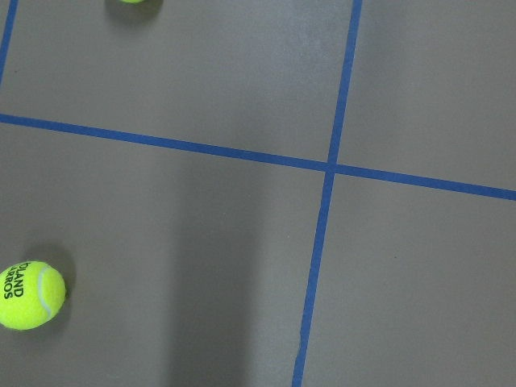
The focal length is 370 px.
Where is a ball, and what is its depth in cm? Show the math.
Position in the image: (33, 285)
Edge pixels: (33, 261), (33, 328)
Apparent span = 328 - 261 = 67 px
Actual span ≈ 6.7 cm
Distance from the camera = focal length × actual span / apparent span = 370 × 6.7 / 67 = 37.0 cm
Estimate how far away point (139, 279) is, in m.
0.416
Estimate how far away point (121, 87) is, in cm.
42.9
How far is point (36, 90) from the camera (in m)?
0.436
